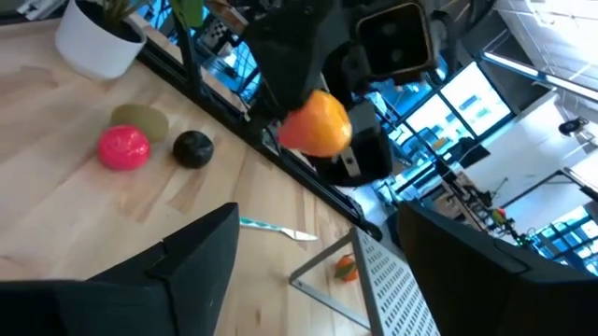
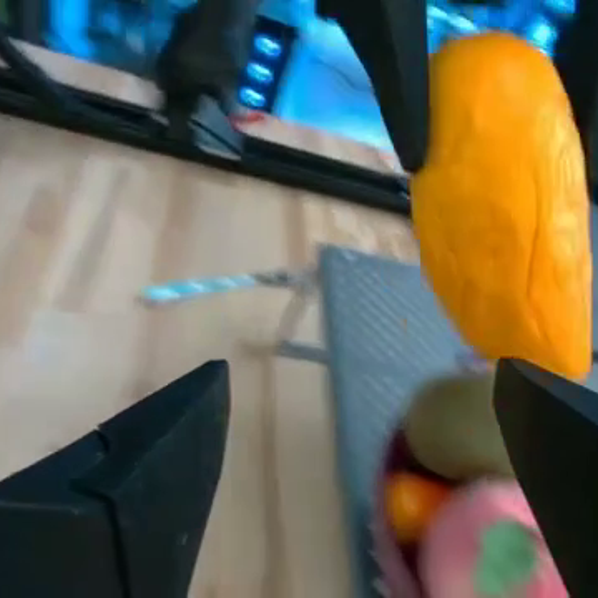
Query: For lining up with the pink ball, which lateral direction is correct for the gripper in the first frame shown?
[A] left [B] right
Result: [A]
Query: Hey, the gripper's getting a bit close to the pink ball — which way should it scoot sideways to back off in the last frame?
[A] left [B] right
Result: [A]
